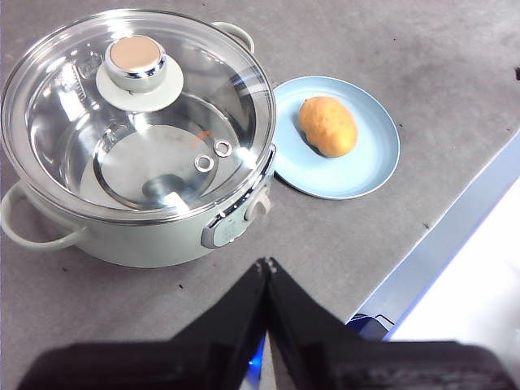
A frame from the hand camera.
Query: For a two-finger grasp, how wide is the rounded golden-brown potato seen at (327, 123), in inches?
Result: approx. 2.6 inches
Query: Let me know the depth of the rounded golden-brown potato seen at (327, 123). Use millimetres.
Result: approx. 472 millimetres
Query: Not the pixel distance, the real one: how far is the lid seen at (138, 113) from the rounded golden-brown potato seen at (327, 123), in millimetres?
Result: approx. 249 millimetres
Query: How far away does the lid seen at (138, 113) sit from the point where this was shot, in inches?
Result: approx. 12.1 inches
